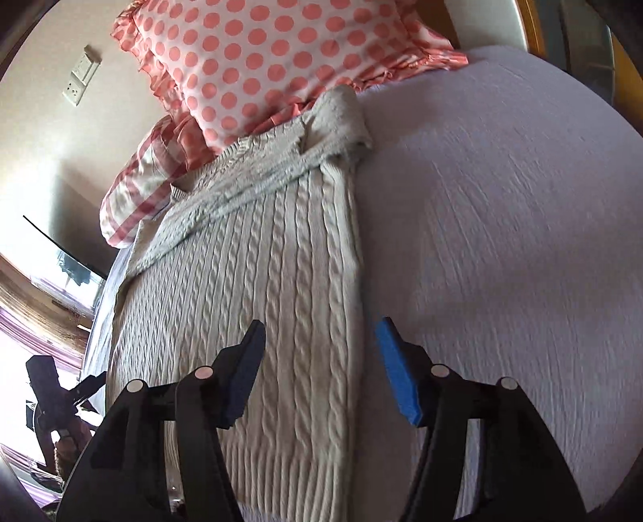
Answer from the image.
- The spot at pixel (x=210, y=255) is how far from the camera? Roughly is fine.
- 10 inches
- Is the spot at pixel (x=477, y=345) nearer to the camera than the spot at pixel (x=112, y=322), or the other way round?
- The spot at pixel (x=477, y=345)
- is the spot at pixel (x=262, y=78) more distant from the lens than the spot at pixel (x=381, y=164)
Write 1 for yes and 0 for no.
- 1
- Which is the more faraway one, the spot at pixel (x=435, y=257) or the spot at pixel (x=516, y=296)?
- The spot at pixel (x=435, y=257)
- What is the distance between the spot at pixel (x=262, y=78) and the spot at pixel (x=477, y=345), measured point to point? Roughly is fine.
- 16 inches
- how far is it the spot at pixel (x=210, y=255) to the spot at pixel (x=435, y=257)
Roughly is fine.
- 8 inches
- Q: distance between the spot at pixel (x=381, y=164) and the spot at pixel (x=516, y=296)? Roughly is fine.
- 6 inches
